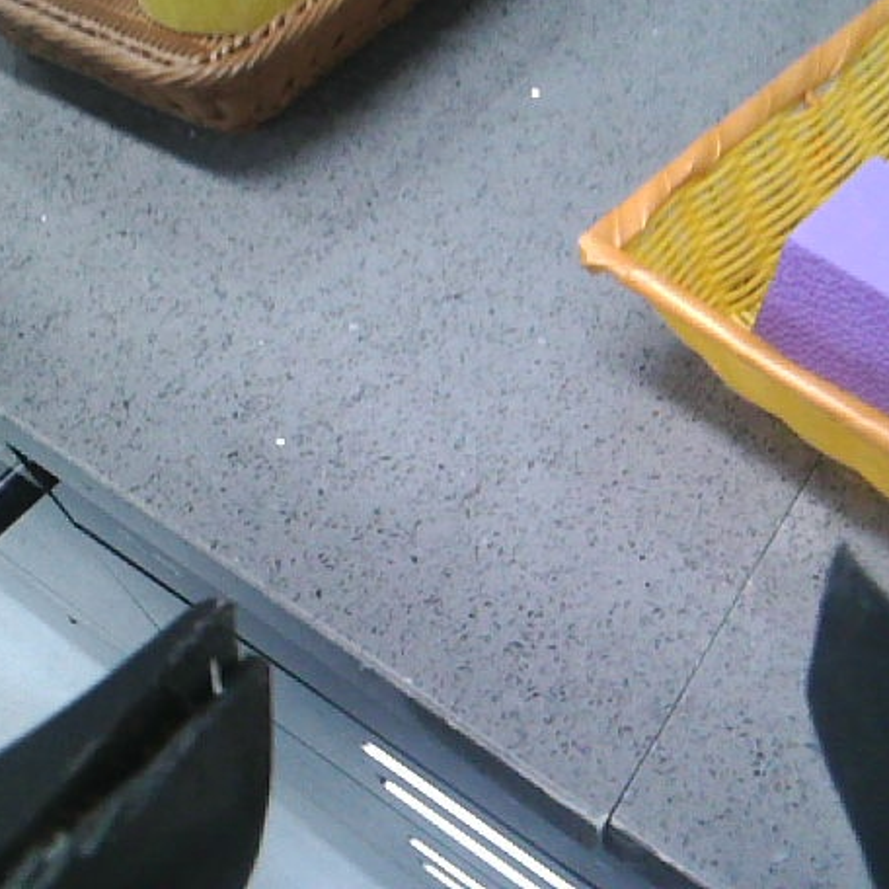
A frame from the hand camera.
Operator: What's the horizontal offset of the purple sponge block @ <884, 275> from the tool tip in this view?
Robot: 11.7 cm to the right.
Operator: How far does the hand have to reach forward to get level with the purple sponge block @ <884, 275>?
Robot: 21.3 cm or so.
